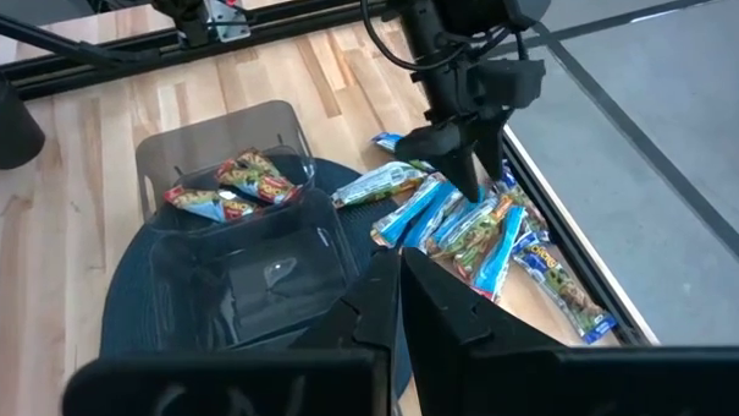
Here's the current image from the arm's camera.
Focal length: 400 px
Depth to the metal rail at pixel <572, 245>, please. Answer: About 48.5 cm.
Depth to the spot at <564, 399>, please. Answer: About 3.7 cm.
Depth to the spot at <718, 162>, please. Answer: About 160.1 cm.
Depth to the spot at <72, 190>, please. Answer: About 53.8 cm.
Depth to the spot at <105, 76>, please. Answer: About 63.3 cm.
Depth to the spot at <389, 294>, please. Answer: About 7.7 cm.
